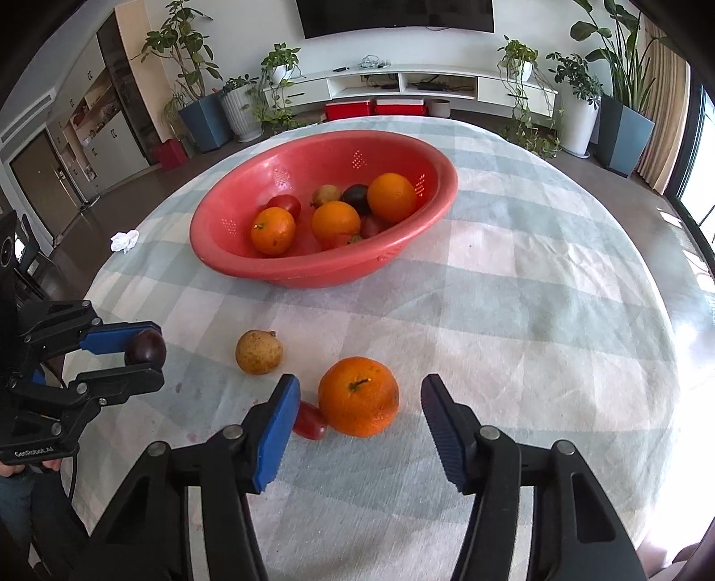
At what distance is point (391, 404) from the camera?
11.8cm

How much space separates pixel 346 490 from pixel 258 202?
237 millimetres

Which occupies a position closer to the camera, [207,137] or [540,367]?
[540,367]

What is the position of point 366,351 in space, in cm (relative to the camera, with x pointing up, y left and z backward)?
(-2.4, -0.5, -15.7)

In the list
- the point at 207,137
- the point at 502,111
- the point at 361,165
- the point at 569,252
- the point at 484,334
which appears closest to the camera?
the point at 484,334

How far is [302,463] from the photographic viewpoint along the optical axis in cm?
12.5

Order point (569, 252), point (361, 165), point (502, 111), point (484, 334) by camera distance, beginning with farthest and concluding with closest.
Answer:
point (502, 111)
point (361, 165)
point (569, 252)
point (484, 334)

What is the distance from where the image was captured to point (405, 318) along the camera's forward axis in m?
0.16

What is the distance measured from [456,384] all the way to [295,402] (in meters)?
0.09

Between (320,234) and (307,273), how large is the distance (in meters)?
0.07

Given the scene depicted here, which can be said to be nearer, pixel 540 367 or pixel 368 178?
pixel 540 367

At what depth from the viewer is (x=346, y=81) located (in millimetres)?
1545

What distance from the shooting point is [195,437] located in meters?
0.14

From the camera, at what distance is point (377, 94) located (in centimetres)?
144.3

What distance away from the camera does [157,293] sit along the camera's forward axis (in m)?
0.22

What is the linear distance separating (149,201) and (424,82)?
2.35m

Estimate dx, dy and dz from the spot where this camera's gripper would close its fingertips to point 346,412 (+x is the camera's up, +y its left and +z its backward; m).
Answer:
(-0.008, 0.007, 0.015)

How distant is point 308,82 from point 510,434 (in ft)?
6.93

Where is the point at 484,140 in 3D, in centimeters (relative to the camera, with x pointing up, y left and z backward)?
(24.4, -18.1, -30.8)

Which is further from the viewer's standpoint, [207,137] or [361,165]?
[207,137]

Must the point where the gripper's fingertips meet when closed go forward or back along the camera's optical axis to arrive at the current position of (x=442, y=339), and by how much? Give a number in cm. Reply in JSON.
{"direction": "forward", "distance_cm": 2.4}

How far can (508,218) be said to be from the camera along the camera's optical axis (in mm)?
207

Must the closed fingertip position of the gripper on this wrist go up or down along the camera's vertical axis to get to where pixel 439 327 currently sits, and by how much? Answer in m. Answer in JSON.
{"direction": "up", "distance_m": 0.026}

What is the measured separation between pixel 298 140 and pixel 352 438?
10.29 inches

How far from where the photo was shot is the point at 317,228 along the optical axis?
0.19m

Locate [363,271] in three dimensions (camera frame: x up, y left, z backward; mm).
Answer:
(24, -3, -167)

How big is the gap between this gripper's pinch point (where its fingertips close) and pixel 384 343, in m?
0.04
